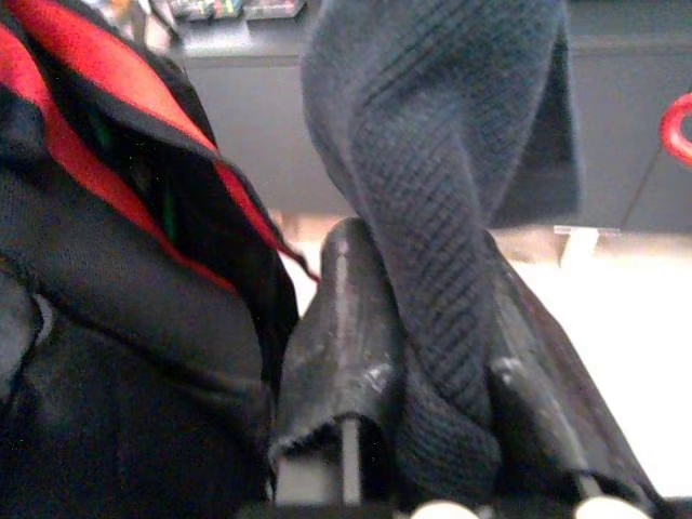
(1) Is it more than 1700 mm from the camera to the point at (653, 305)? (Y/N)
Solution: N.
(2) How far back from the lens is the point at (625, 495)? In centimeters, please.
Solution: 6.3 cm or so.
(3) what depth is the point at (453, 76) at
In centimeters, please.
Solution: Its depth is about 5.8 cm.
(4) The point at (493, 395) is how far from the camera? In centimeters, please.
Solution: Roughly 5.6 cm.
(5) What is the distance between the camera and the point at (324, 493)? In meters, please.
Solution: Depth: 0.062 m.
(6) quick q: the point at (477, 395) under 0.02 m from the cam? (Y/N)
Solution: N.
